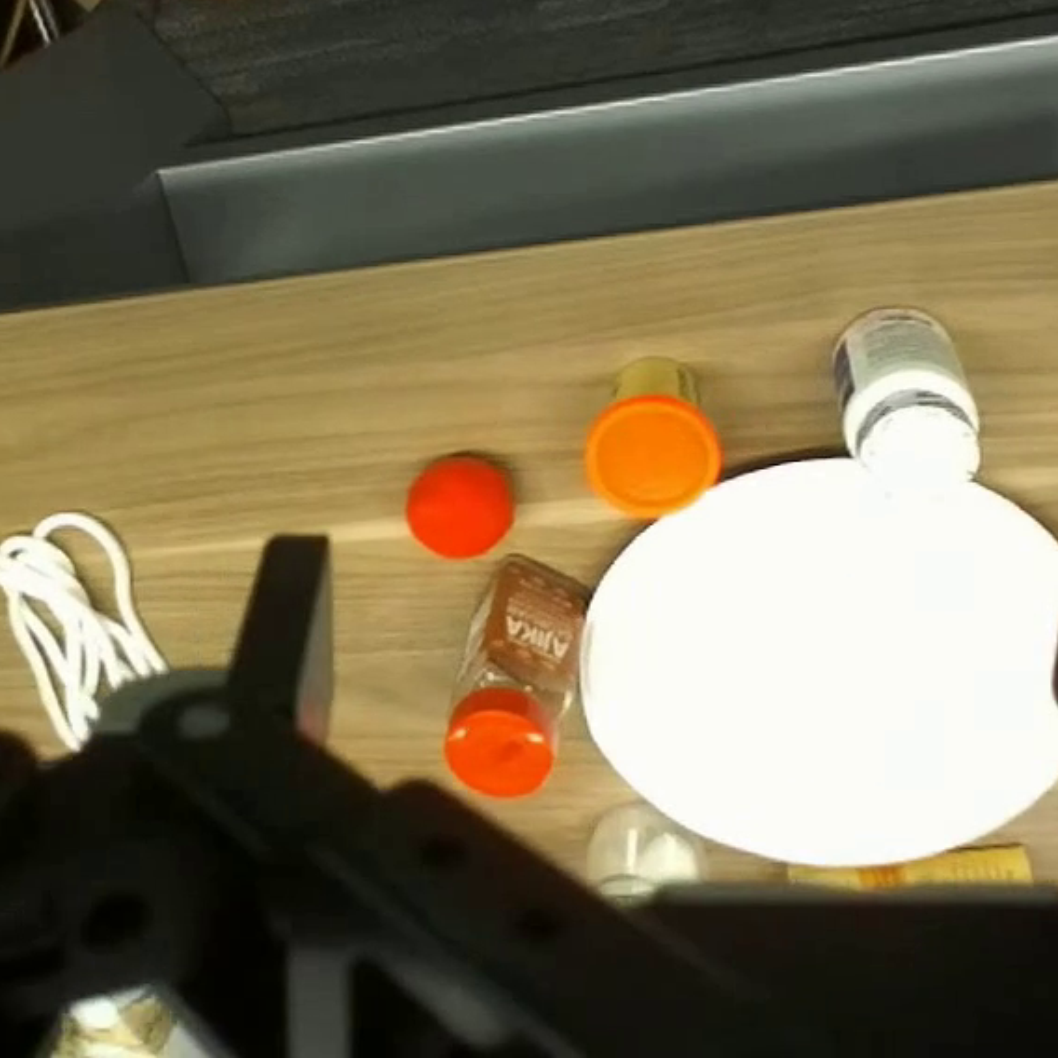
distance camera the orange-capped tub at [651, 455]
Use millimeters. The orange-capped tub at [651, 455] sits 527 millimeters from the camera.
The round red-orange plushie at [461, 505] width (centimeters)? Width-wise, the round red-orange plushie at [461, 505] comes in at 4.6 centimeters.
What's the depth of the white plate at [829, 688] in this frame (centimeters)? Relative to the camera, the white plate at [829, 688] sits at a depth of 62.0 centimeters.
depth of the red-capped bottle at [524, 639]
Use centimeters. Along the camera's viewing axis, the red-capped bottle at [524, 639] is 56.3 centimeters out.
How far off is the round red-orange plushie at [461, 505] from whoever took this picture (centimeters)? The round red-orange plushie at [461, 505] sits 56.5 centimeters from the camera.
